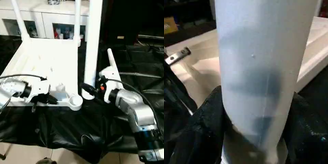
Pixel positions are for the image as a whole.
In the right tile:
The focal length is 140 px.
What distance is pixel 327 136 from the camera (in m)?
0.060

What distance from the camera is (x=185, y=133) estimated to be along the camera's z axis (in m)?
0.062

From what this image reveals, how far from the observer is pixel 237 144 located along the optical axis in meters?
0.084

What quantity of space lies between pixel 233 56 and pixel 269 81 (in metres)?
0.021

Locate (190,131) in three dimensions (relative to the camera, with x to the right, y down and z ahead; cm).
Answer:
(-2.6, 2.3, 6.2)

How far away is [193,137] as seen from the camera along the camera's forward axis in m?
0.061

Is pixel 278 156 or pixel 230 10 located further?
pixel 278 156

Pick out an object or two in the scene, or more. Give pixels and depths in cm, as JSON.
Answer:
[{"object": "tube", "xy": [261, 68], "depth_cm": 6.2}]

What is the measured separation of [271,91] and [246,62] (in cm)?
1.9

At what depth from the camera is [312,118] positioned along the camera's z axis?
0.071m

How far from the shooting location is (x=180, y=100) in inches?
7.68

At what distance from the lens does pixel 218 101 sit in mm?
83

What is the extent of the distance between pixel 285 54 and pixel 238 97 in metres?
0.031

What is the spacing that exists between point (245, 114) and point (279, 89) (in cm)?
2.3

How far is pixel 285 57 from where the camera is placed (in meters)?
0.061

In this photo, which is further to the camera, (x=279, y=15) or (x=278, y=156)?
(x=278, y=156)

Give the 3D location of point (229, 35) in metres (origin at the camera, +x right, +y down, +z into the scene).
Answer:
(-0.007, -0.021, 0.061)

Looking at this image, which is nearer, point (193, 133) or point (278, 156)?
point (193, 133)
